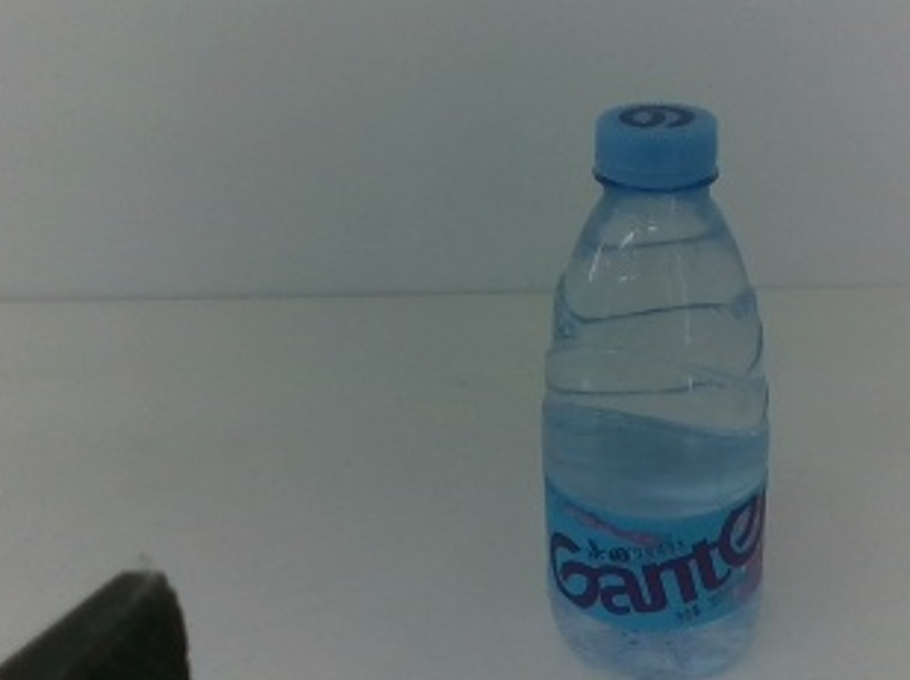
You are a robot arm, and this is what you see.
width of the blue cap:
0.03 metres
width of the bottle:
0.06 metres
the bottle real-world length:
0.16 metres
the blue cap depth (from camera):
0.33 metres
